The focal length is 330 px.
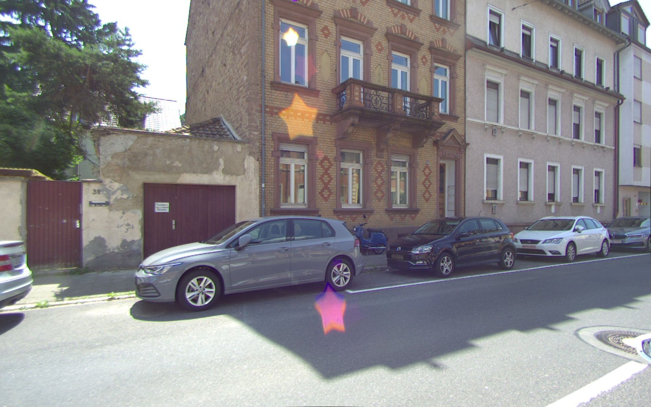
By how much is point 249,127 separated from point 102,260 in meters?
4.93

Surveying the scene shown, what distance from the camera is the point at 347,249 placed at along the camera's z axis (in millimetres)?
6728

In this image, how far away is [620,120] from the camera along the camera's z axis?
2061 cm

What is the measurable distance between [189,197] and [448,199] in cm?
1037

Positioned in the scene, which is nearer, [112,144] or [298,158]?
[112,144]

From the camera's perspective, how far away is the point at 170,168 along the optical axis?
8.66 metres

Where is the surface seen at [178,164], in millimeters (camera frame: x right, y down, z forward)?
(-3940, -1042, 8780)

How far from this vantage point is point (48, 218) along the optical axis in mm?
7685

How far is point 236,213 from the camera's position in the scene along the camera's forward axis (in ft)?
31.2

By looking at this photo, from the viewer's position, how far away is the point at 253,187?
975 centimetres

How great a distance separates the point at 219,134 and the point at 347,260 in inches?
250

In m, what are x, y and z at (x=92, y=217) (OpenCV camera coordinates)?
(-5.55, 0.27, 7.85)

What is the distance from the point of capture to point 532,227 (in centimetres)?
1186

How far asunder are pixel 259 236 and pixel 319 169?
13.6 feet

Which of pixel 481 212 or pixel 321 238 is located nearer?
pixel 321 238

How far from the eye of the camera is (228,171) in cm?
940

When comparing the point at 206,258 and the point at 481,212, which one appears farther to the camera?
the point at 481,212

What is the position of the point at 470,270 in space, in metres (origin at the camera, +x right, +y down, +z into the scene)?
(3.77, 1.64, 8.87)

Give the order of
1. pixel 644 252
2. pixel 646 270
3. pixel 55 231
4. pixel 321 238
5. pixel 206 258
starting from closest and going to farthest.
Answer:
pixel 206 258 < pixel 321 238 < pixel 55 231 < pixel 646 270 < pixel 644 252

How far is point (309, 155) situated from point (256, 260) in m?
5.56

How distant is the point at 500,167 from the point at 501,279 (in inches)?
373

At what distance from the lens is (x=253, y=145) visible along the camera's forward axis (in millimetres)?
9757

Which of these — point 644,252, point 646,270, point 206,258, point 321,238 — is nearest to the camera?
point 206,258
